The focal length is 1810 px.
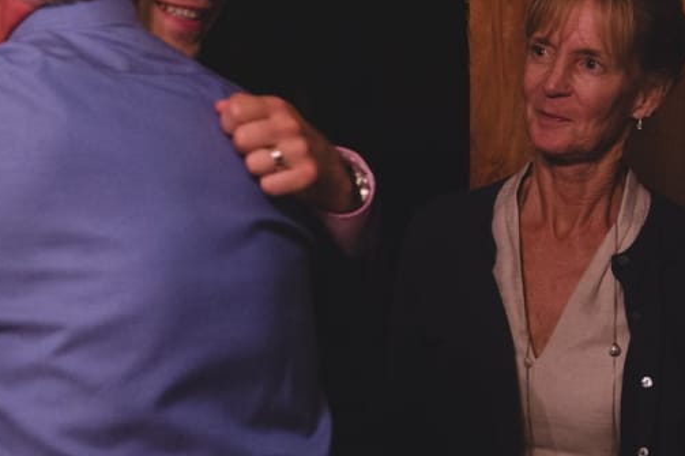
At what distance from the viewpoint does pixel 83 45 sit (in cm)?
201

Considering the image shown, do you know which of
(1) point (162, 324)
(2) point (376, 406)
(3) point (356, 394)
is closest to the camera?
(1) point (162, 324)

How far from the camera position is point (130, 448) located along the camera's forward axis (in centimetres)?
193

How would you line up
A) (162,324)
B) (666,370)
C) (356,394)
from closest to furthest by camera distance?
(162,324) → (666,370) → (356,394)

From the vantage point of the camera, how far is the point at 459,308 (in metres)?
3.28

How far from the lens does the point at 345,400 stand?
18.4ft

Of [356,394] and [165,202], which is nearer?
[165,202]

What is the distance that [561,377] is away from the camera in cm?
317

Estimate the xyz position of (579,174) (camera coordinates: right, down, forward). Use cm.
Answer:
(42, -9, 325)

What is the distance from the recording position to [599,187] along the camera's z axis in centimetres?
326

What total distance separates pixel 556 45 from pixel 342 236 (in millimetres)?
1040

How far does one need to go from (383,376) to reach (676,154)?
696 mm

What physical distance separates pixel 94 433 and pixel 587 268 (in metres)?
1.49

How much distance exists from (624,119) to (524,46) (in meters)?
0.22

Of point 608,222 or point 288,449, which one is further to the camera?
point 608,222

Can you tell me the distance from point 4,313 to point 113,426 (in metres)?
0.17

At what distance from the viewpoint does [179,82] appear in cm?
205

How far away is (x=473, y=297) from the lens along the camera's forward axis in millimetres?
3263

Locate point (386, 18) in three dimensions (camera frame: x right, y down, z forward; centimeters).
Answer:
(17, -83, 716)

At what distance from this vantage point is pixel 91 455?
1918 mm

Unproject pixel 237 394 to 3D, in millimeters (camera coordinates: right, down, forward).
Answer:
(-117, 185, 2008)

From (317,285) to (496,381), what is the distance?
35.9 inches

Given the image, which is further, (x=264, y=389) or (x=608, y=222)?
(x=608, y=222)
